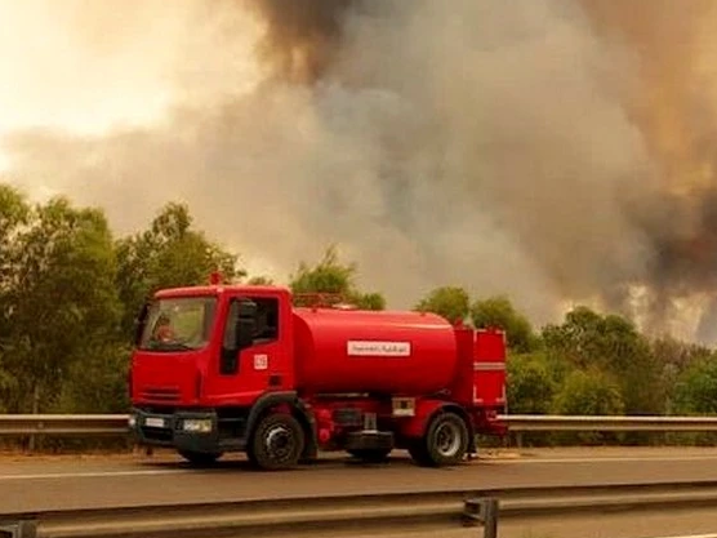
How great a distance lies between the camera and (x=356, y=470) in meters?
18.1

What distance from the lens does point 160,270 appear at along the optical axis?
46.1 meters

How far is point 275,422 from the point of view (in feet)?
56.6

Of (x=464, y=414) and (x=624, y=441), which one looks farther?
(x=624, y=441)

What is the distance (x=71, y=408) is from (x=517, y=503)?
23.1 m

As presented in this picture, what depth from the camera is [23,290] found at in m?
42.7

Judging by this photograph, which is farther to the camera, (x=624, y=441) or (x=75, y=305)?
(x=75, y=305)

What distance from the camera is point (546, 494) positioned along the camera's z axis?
7.41m

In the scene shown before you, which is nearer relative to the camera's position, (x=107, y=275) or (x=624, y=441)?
(x=624, y=441)

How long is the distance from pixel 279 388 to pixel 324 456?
3.77 metres

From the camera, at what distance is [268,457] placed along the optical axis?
17080 millimetres

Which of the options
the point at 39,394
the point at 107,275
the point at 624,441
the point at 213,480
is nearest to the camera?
the point at 213,480

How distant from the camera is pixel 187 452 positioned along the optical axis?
57.5 feet

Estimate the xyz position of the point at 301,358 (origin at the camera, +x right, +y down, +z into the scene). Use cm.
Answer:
(-83, 128, 1774)

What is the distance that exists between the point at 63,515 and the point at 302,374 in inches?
475

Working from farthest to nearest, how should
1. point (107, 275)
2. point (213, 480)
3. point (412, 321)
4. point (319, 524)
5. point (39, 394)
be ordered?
point (107, 275) > point (39, 394) > point (412, 321) > point (213, 480) > point (319, 524)

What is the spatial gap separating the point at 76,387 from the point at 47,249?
13.6 m

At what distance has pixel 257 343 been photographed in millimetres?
17201

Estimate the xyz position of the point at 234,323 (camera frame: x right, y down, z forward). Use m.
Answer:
(-1.73, 0.75, 17.11)

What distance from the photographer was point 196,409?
16.9 metres

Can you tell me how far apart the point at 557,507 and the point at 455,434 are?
12.5m

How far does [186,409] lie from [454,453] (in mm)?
4805

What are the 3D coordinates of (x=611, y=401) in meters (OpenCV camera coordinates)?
(9.33, 4.89, 45.04)
